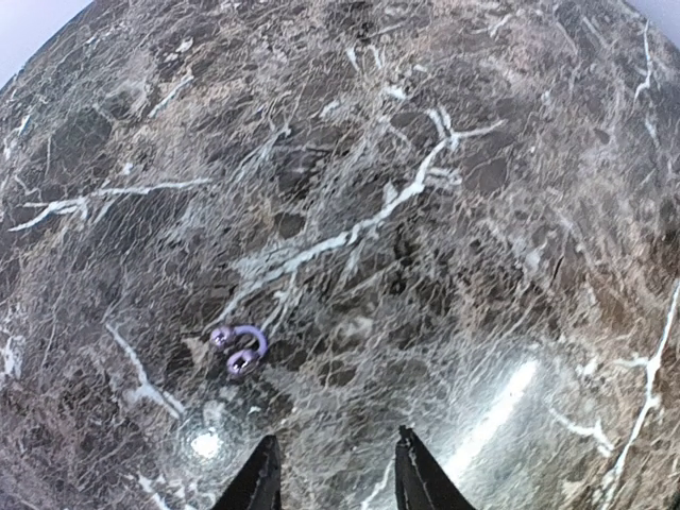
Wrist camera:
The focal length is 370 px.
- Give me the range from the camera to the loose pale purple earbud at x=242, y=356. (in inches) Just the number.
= 7.2
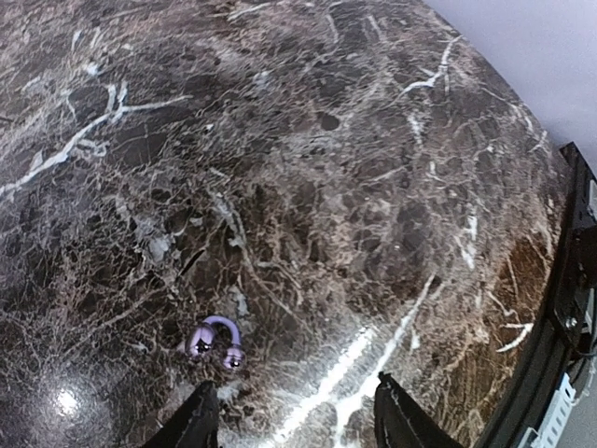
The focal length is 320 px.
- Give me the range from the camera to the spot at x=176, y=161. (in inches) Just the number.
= 6.7
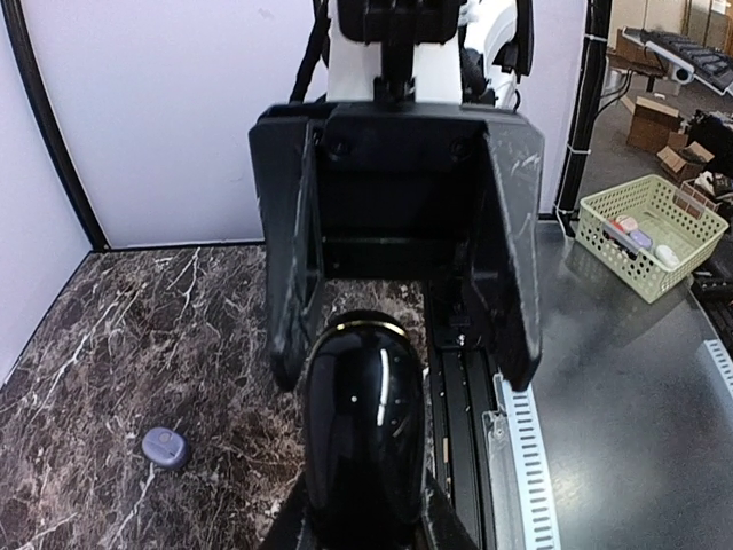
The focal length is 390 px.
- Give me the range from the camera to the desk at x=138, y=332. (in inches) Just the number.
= 21.9
